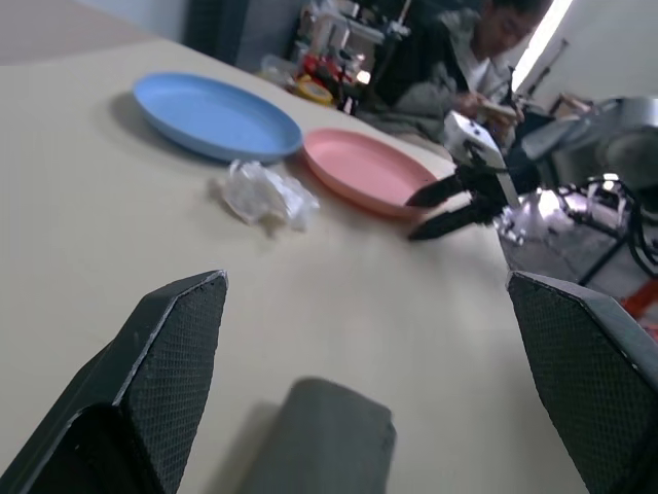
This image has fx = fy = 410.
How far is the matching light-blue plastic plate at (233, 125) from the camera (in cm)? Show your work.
Real span ~ 18.8 cm
Opposite edges: (133, 90), (298, 148)
Apparent span = sqrt((298 - 133)**2 + (148 - 90)**2) = 175 px
Depth = focal length * real span / apparent span = 410 * 18.8 / 175 = 44.0 cm
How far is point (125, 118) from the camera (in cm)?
42.1
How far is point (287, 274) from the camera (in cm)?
32.0
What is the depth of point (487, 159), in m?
0.388
